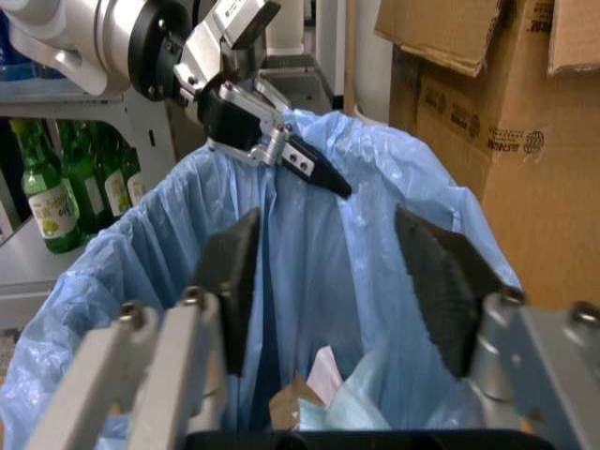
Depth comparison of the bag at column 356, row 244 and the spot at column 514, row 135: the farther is the spot at column 514, row 135.
